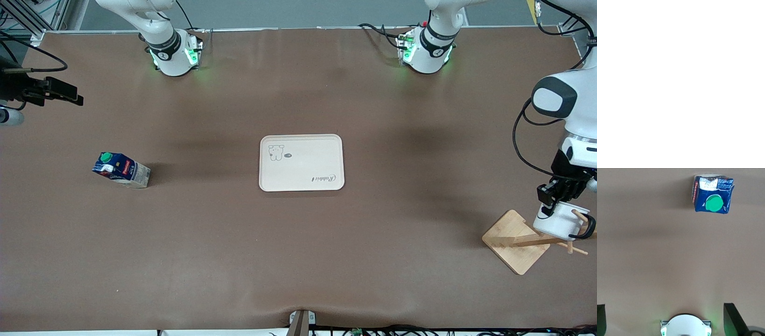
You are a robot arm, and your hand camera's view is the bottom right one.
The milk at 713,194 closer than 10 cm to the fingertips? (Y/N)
N
